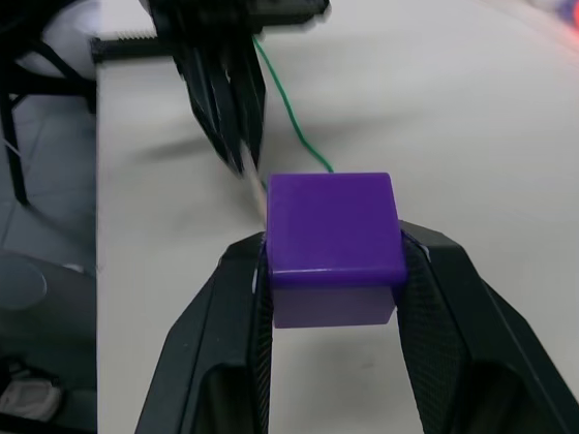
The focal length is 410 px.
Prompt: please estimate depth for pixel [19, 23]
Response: 34.4 in

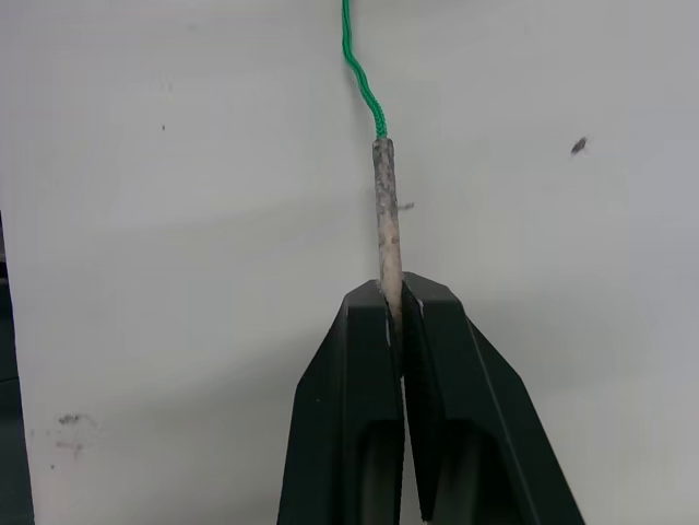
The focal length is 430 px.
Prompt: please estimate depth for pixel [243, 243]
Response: 4.4 in

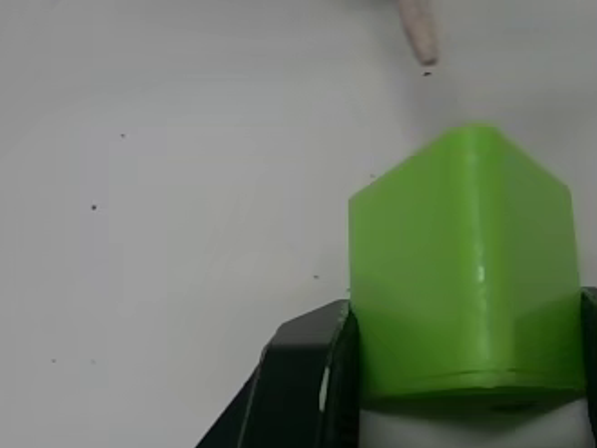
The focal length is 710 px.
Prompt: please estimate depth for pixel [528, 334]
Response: 3.1 in

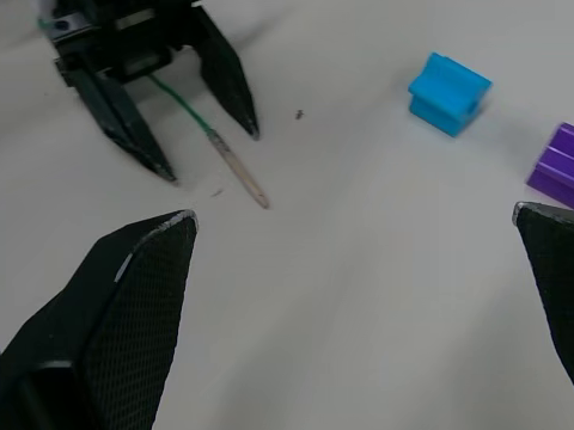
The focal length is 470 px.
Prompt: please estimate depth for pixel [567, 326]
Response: 3.2 in

